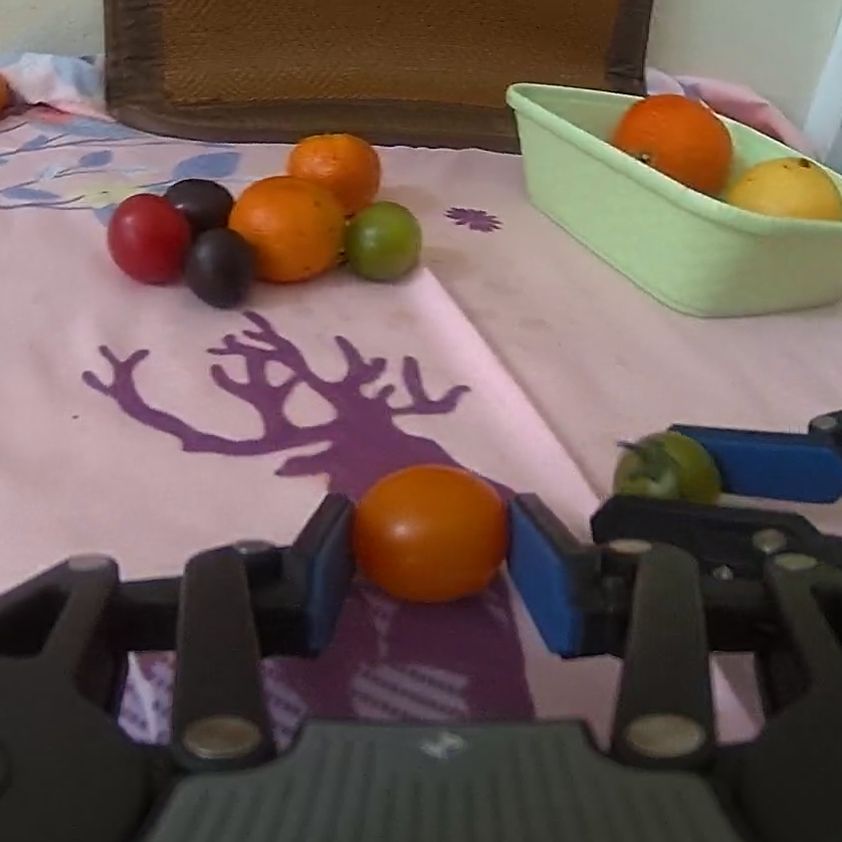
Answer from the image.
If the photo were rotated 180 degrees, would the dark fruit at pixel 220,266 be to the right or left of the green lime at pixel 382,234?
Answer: right
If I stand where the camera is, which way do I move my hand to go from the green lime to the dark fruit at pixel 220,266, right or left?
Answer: left
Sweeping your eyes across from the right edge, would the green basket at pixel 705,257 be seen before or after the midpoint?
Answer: before
